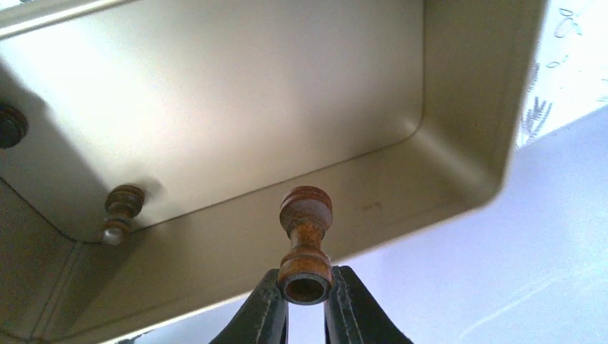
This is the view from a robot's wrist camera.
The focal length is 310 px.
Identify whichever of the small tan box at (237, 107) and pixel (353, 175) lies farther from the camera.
pixel (353, 175)
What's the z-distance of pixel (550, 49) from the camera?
15.8 cm
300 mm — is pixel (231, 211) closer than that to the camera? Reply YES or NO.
YES
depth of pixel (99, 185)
13.9 cm
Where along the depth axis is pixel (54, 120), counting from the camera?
11.9 cm
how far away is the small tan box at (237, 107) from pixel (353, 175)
6.4 cm
